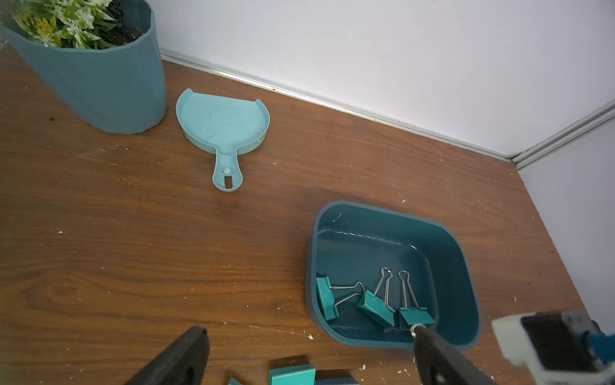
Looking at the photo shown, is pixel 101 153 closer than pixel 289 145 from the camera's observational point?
Yes

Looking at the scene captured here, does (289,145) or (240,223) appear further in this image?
(289,145)

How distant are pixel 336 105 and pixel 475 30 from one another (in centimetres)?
27.0

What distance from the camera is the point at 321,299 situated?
0.29m

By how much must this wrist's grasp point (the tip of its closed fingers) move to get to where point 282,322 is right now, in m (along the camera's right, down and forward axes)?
(-0.032, 0.089, 0.181)

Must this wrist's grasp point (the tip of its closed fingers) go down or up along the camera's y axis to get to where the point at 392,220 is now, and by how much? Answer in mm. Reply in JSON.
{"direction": "up", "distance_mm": 28}

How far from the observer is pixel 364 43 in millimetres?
394

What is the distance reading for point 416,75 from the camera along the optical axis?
447mm

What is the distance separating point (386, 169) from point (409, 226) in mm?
150

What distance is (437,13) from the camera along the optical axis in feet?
1.18

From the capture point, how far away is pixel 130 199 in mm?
280

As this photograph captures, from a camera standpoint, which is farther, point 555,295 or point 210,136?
point 555,295

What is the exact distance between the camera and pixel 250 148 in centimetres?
35.1

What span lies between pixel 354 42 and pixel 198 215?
0.39m

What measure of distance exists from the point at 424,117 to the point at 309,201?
39.5 centimetres

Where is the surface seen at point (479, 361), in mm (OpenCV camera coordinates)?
(271, 229, 339)

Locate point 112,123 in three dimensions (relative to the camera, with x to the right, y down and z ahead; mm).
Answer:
(-257, -101, 284)

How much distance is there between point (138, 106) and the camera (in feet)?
0.91

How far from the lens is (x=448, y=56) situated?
41.6 centimetres

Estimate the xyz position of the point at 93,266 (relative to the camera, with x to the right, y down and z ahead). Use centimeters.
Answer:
(-24.0, 6.3, 24.1)

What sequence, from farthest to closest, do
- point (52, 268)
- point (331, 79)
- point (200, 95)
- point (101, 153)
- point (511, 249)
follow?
point (511, 249), point (331, 79), point (200, 95), point (101, 153), point (52, 268)

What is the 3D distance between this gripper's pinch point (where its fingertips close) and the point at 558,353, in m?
0.17

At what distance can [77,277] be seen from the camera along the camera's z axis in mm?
233

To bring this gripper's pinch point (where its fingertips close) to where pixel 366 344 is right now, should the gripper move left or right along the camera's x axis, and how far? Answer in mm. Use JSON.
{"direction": "right", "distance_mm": 65}

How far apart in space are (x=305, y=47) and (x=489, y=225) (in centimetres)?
53.6

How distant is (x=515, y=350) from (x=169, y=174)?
1.332ft

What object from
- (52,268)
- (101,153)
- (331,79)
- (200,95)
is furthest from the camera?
(331,79)
